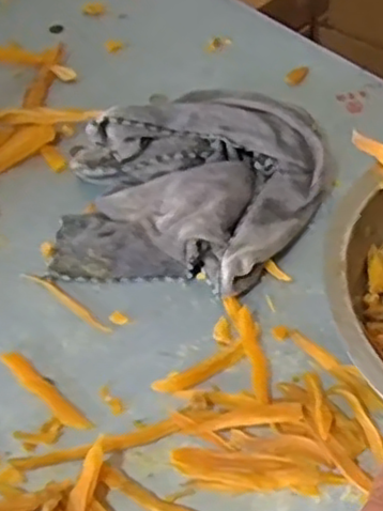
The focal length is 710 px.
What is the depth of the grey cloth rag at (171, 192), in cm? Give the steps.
Edges: (69, 164), (329, 164)
Real size ≈ 21.5 cm
Size in pixels = 329 - 69 = 260 px
Distance = focal length × real size / size in pixels = 710 × 21.5 / 260 = 58.7 cm
